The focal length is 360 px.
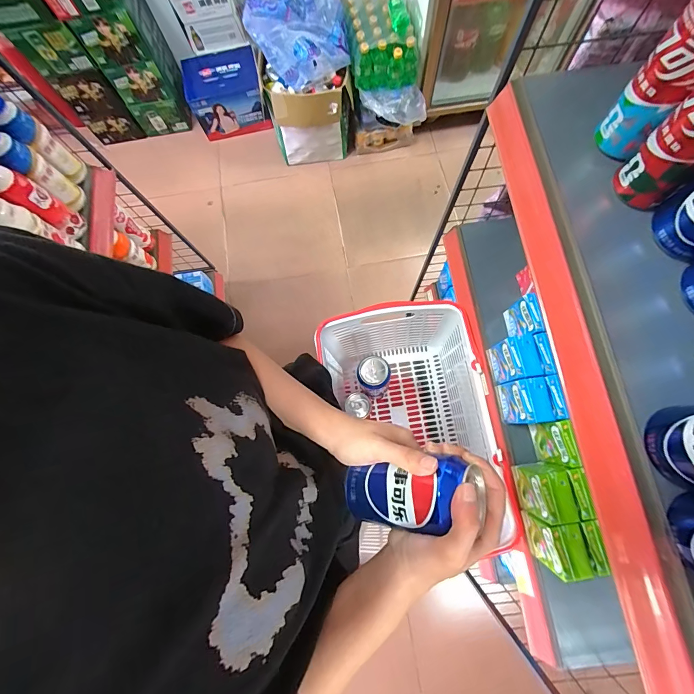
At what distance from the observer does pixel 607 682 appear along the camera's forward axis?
0.537 meters

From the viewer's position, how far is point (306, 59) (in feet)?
3.868

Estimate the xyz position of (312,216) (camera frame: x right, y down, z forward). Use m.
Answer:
(-0.148, -0.568, 1.507)

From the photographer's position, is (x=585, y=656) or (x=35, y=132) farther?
(x=35, y=132)

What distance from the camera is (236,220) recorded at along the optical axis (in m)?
1.544

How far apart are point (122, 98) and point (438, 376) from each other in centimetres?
166.4

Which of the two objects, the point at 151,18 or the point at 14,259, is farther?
the point at 151,18

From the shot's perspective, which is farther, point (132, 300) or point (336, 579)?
point (336, 579)

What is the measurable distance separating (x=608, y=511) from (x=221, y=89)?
181.7cm

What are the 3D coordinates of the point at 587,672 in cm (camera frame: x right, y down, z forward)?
(35.4, 47.2, 55.6)

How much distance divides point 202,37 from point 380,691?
244.0 centimetres

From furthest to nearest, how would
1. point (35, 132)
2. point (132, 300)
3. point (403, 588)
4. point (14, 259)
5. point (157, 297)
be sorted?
point (35, 132)
point (403, 588)
point (157, 297)
point (132, 300)
point (14, 259)

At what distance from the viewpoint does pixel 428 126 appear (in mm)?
1585

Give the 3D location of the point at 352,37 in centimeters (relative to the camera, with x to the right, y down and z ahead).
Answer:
(2.0, -117.0, 125.5)

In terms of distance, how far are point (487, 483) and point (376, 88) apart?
1534mm

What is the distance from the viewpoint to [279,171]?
159.3cm

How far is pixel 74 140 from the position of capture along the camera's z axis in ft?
2.392

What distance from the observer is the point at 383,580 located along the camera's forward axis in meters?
0.306

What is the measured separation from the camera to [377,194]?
1567 mm

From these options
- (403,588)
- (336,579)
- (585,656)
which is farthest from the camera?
(585,656)

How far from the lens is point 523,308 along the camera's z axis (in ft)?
1.918

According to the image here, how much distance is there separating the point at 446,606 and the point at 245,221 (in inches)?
65.08

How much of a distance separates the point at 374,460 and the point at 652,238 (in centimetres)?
36.2
